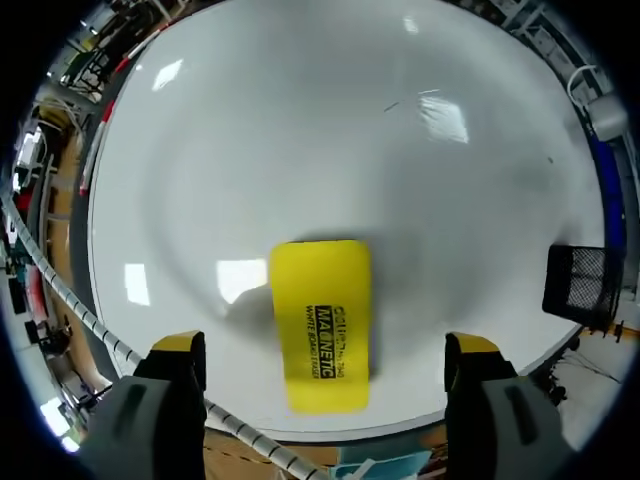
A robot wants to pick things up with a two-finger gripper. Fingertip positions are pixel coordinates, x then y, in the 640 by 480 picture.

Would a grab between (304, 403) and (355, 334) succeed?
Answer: No

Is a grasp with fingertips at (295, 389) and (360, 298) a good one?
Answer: No

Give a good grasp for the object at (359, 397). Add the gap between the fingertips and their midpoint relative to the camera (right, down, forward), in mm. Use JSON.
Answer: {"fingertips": [[269, 331], [382, 326]], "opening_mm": 71, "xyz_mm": [0, 53, 121]}

